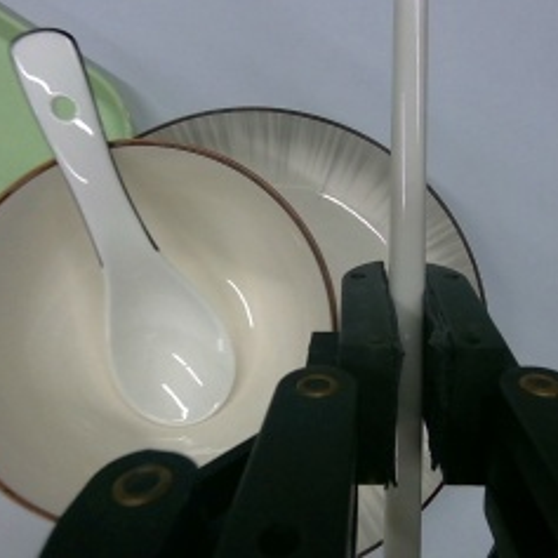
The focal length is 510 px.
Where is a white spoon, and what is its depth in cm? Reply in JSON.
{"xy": [123, 276], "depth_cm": 17.0}
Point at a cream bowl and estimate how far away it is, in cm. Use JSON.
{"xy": [10, 382], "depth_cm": 16.0}
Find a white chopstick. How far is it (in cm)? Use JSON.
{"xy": [406, 170], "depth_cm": 9.6}
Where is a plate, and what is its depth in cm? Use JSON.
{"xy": [377, 215], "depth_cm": 22.1}
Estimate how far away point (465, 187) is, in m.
0.24
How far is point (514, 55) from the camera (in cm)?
25.1
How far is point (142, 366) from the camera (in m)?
0.19
